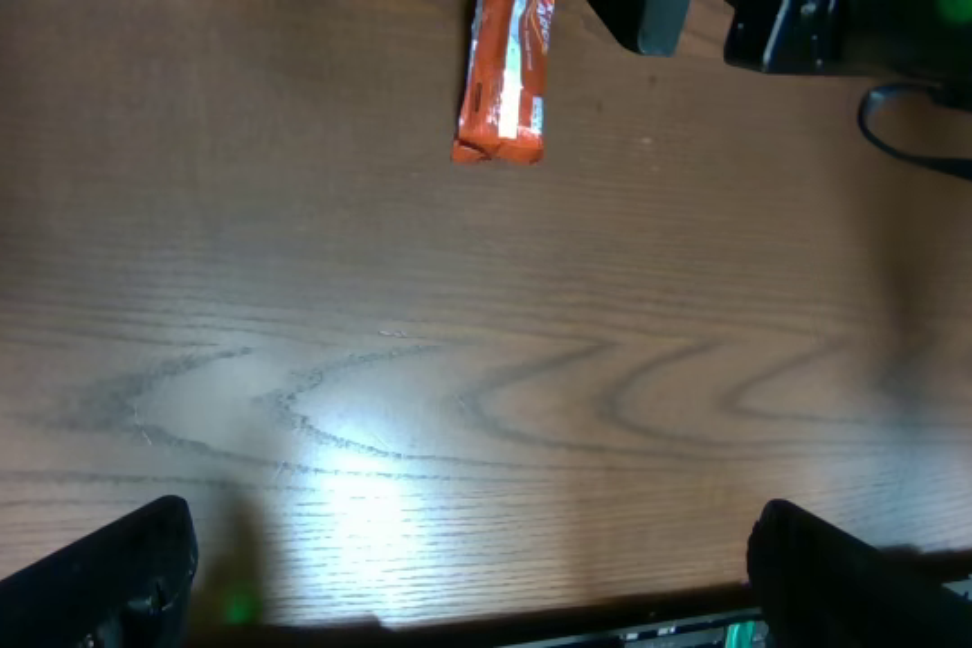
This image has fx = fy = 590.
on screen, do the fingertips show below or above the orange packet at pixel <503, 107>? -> Below.
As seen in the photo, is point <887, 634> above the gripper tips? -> No.
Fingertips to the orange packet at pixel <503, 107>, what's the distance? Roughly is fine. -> 259 millimetres.
